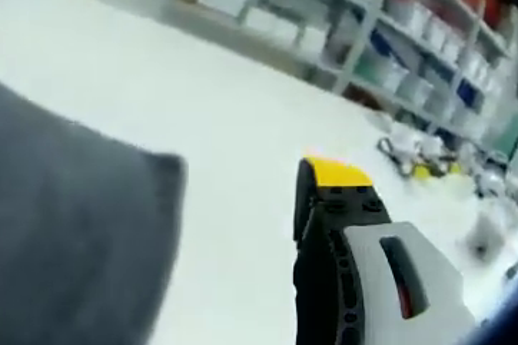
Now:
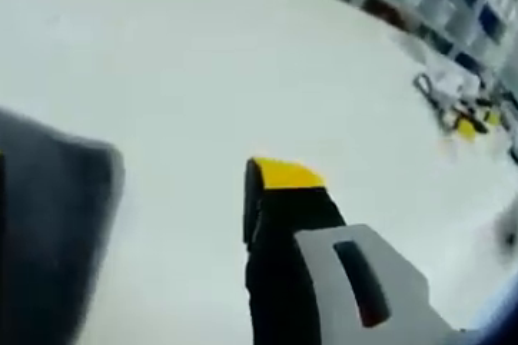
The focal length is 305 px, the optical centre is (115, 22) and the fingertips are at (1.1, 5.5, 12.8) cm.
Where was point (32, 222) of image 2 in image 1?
[123, 210]
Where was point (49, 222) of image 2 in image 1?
[138, 211]
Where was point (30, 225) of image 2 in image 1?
[121, 213]
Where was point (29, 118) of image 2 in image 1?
[114, 136]
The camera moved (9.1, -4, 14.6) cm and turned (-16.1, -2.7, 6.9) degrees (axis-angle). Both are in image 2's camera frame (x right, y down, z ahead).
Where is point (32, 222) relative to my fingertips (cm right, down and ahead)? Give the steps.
Match in image 1: (123, 210)
Lens distortion: too large to triangulate
Estimated depth ≈ 15.6 cm
Right of the camera ≈ -5.3 cm
Down from the camera ≈ 12.6 cm
Offset = (right, down, depth) - fingertips = (-5.3, 12.6, 15.6) - (1.1, 5.5, 12.8) = (-6.4, 7.1, 2.8) cm
Would the fingertips close on that exact spot? no
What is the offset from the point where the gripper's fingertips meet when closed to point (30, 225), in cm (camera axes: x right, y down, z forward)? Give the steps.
Match in image 1: (121, 213)
Lens distortion: too large to triangulate
Estimated depth ≈ 15.4 cm
Right of the camera ≈ -5.3 cm
Down from the camera ≈ 12.7 cm
Offset = (right, down, depth) - fingertips = (-5.3, 12.7, 15.4) - (1.1, 5.5, 12.8) = (-6.4, 7.2, 2.6) cm
Would the fingertips close on that exact spot? no
